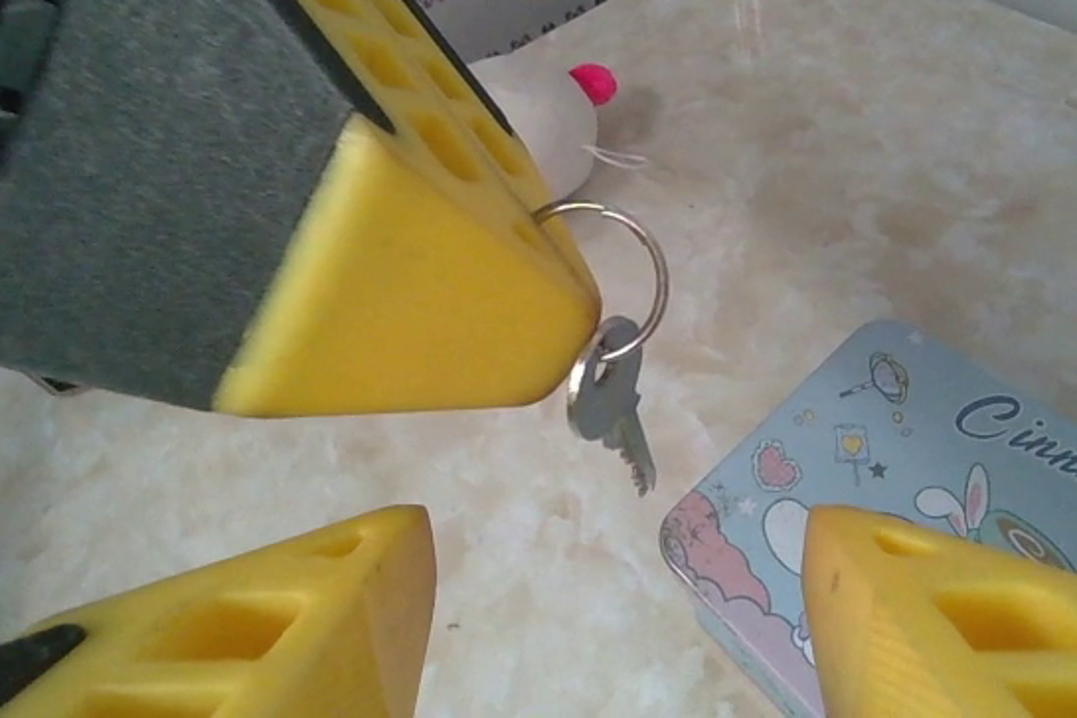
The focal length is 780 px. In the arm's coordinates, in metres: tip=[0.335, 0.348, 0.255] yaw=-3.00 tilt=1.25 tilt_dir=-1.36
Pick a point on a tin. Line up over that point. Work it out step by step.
Tin: pixel (971, 471)
Where the gripper would land: below the image
Offset right in the image ≈ 0.087 m
Offset up in the image ≈ 0.090 m
Image right, in the arm's axes = (cos(yaw), sin(yaw)) = (cos(-3.00), sin(-3.00)) = (-0.990, -0.141)
Image up, in the arm's axes = (-sin(yaw), cos(yaw)) = (0.141, -0.990)
Move = offset right × image right + offset up × image up = 0.087 × (-0.990, -0.141) + 0.090 × (0.141, -0.990) = (-0.073, -0.101) m
New position = tip + move = (0.335, 0.348) + (-0.073, -0.101) = (0.262, 0.247) m
Distance to move = √((-0.073)² + (-0.101)²) = 0.125 m
Lined up before the move (within 0.02 m)? 0.125 ≥ 0.02, so no
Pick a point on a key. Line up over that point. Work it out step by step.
Key: pixel (617, 406)
Where the gripper would land: below the image
Offset right in the image ≈ 0.001 m
Offset up in the image ≈ 0.018 m
Image right, in the arm's axes = (cos(yaw), sin(yaw)) = (cos(-3.00), sin(-3.00)) = (-0.990, -0.141)
Image up, in the arm's axes = (-sin(yaw), cos(yaw)) = (0.141, -0.990)
Move = offset right × image right + offset up × image up = 0.001 × (-0.990, -0.141) + 0.018 × (0.141, -0.990) = (0.002, -0.018) m
New position = tip + move = (0.335, 0.348) + (0.002, -0.018) = (0.337, 0.330) m
Distance to move = √(0.002² + (-0.018)²) = 0.018 m
Lined up before the move (within 0.02 m)? 0.018 < 0.02, so yes
